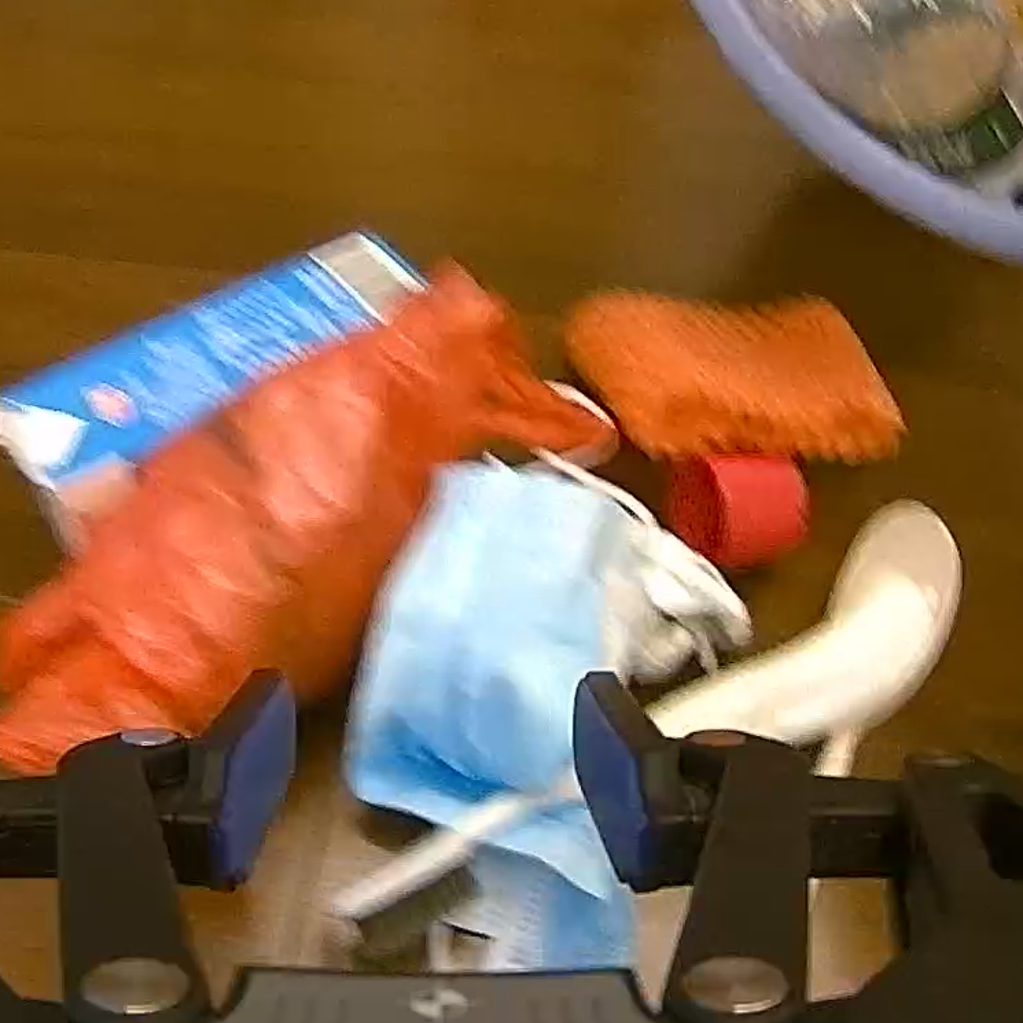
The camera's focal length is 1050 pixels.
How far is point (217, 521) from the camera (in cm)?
21.7
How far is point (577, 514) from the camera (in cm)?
24.3
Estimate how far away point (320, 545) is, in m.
0.22
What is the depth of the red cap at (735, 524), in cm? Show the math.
True span ≈ 3.2 cm
Edges: (735, 456), (735, 574)
Span in pixels = 574 − 456 = 118 px
Depth = focal length × true span / span in pixels = 1050 × 3.2 / 118 = 28.5 cm
